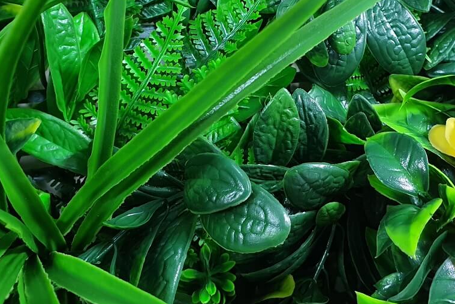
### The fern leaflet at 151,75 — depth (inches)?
14.3 in

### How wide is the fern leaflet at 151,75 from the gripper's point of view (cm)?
3.4 cm

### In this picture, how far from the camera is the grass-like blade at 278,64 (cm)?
27.5 cm

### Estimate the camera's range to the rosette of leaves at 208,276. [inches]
14.3 in

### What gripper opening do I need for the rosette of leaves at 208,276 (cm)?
3.3 cm

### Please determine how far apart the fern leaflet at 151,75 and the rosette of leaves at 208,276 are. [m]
0.112 m

